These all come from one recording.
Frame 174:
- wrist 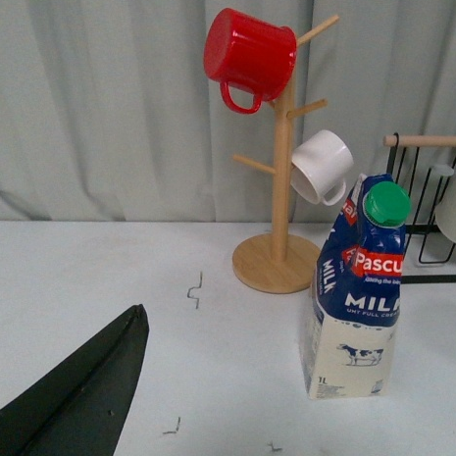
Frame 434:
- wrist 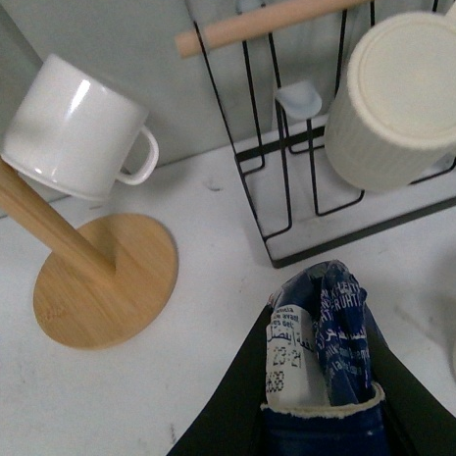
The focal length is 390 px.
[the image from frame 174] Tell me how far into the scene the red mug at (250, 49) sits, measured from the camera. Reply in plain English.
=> About 13.9 in from the camera.
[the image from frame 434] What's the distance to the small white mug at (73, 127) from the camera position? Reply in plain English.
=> Looks like 8.7 in.
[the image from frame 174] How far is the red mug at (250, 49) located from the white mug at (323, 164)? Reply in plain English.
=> About 6.4 in.
